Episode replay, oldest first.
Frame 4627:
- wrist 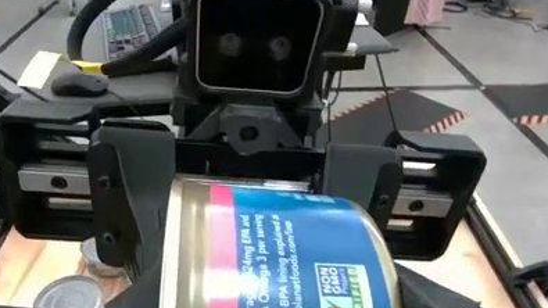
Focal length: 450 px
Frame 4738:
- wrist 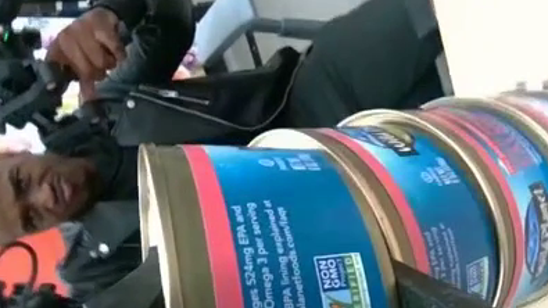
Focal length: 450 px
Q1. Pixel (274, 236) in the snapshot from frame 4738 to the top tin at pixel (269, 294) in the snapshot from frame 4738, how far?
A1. 0.4 inches

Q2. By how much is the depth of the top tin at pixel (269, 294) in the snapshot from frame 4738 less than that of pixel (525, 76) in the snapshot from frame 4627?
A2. 129.1 inches

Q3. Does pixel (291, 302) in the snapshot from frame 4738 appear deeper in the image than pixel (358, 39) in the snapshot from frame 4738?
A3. no

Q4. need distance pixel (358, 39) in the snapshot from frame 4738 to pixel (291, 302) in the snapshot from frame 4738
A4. 29.5 inches

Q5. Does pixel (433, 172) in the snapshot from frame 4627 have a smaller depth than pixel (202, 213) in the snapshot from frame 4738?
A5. no

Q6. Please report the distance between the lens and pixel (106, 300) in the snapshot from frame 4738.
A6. 2.9 inches

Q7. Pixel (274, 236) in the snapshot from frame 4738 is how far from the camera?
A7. 3.3 inches

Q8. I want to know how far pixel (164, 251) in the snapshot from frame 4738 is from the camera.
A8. 3.1 inches

